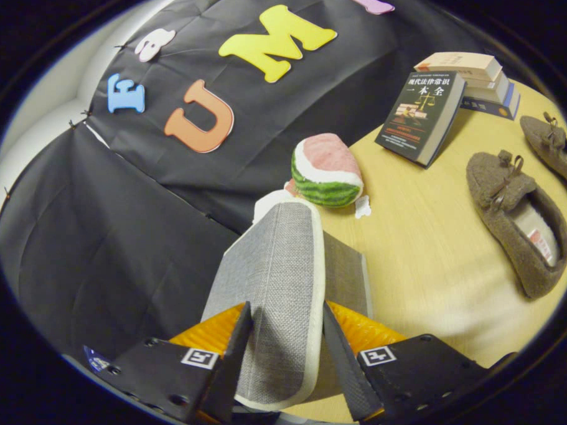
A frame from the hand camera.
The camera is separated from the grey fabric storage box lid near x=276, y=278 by 14.6 cm.
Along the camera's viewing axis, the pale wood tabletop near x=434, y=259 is 21.1 cm out.
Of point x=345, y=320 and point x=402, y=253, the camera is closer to point x=345, y=320.
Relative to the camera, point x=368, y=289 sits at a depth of 26.1 cm.
